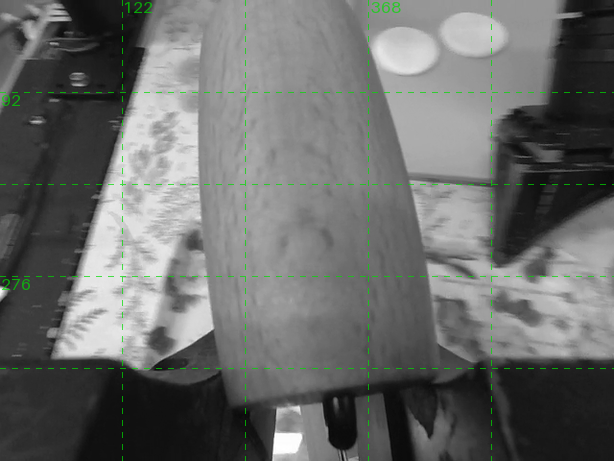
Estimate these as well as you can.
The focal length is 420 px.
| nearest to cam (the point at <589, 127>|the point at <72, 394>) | point at <72, 394> |
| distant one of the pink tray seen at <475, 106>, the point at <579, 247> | pink tray seen at <475, 106> |
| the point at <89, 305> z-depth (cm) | 30.8 |
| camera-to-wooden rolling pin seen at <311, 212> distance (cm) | 6.0 |
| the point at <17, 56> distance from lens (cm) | 43.0 |
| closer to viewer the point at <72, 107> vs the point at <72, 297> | point at <72, 297> |
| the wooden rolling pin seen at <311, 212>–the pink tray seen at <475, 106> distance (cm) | 35.8 |
